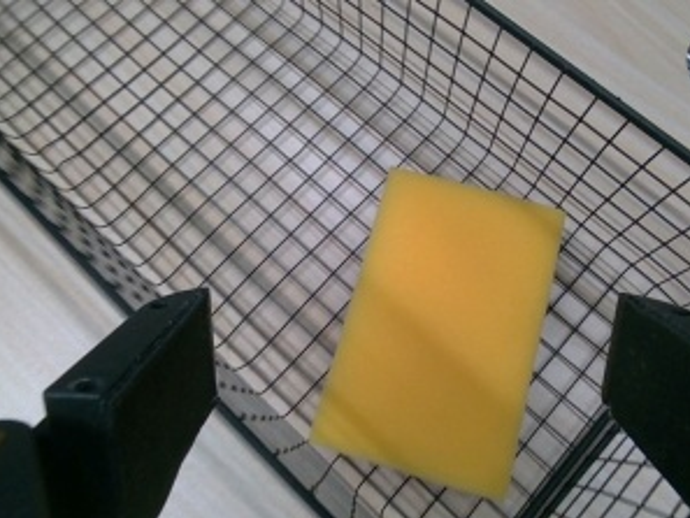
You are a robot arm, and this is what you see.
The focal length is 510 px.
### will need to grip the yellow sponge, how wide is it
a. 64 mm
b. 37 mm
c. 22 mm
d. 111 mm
a

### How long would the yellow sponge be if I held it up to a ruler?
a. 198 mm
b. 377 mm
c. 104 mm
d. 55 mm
c

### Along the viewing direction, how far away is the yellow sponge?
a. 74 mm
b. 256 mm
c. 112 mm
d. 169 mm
d

